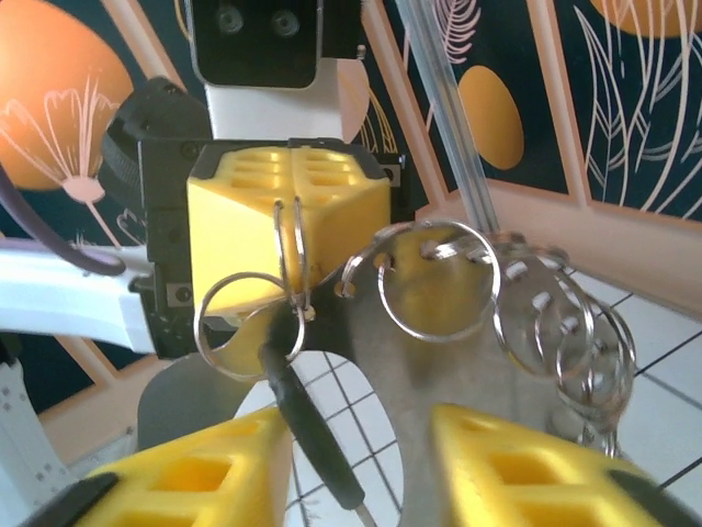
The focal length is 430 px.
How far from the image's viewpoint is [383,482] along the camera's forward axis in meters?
0.486

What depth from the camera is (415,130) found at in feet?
2.617

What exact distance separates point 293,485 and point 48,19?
70.6 cm

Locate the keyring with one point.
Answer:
(498, 311)

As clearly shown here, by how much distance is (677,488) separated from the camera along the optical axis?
1.195 feet

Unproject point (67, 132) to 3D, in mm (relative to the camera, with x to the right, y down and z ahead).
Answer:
(-423, -202, 640)

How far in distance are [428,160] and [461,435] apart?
79.4cm

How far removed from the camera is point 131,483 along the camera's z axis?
0.203 ft

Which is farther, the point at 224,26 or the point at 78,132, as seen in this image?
the point at 78,132

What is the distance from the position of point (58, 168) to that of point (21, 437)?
42.4 centimetres

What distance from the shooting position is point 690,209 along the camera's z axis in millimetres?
464

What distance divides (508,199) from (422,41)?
0.314m

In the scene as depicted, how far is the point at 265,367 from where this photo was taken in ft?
0.302

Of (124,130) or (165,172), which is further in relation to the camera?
(124,130)

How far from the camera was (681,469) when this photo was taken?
37.4 centimetres

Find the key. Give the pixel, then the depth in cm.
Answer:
[309,427], 8.4 cm

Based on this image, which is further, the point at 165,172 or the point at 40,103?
the point at 40,103

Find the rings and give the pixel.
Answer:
(559, 320)

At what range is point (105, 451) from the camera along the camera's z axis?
0.768 metres

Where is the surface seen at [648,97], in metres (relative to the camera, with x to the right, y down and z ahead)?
(0.310, -0.177, 0.445)
